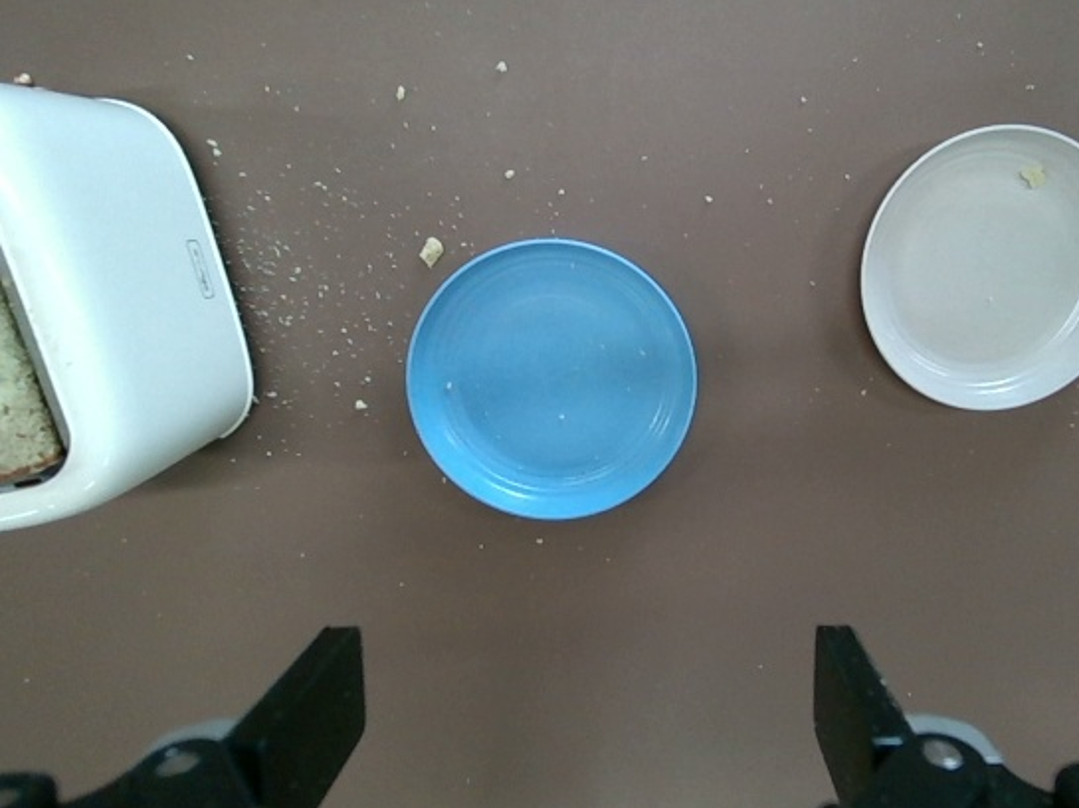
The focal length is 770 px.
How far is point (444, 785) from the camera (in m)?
0.614
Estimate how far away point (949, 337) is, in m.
0.547
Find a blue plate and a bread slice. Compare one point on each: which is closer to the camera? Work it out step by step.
Blue plate: at (551, 359), depth ≈ 54.2 cm
Bread slice: at (32, 448), depth ≈ 36.7 cm
Comparison: 36.7 < 54.2
Closer: bread slice
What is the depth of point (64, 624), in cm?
56.7
